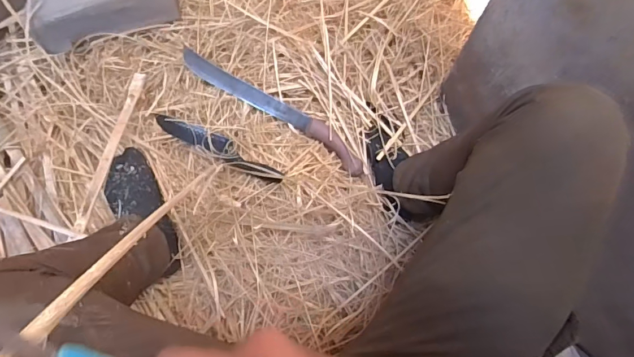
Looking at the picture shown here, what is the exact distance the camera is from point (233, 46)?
0.817 metres

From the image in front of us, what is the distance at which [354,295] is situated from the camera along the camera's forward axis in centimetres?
72.0

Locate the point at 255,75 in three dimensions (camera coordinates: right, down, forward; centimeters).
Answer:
(-12.3, -20.5, 81.7)

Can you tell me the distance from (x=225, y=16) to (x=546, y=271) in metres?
0.710

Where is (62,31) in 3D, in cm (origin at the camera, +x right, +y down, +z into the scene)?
(-49.4, -28.5, 80.0)

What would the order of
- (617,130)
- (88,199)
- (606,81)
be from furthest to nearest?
1. (88,199)
2. (606,81)
3. (617,130)

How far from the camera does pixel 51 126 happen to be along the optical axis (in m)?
0.818

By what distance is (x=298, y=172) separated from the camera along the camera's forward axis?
76.0cm

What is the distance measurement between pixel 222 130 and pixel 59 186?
13.01 inches

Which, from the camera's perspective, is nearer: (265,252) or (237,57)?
(265,252)

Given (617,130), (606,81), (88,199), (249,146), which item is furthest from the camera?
(249,146)

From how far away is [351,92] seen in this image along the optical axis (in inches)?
31.83

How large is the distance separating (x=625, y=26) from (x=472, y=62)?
285 mm

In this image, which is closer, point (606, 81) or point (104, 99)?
point (606, 81)

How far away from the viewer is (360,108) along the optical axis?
0.804m

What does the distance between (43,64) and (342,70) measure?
0.598 metres

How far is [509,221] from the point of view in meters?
0.408

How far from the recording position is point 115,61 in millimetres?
832

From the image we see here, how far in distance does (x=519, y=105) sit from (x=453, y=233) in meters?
0.146

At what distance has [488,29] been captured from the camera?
2.048 ft

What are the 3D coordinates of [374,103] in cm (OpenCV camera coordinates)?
(11.2, -14.6, 79.9)

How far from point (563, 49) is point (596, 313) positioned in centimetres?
39.5

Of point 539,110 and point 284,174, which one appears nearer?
point 539,110
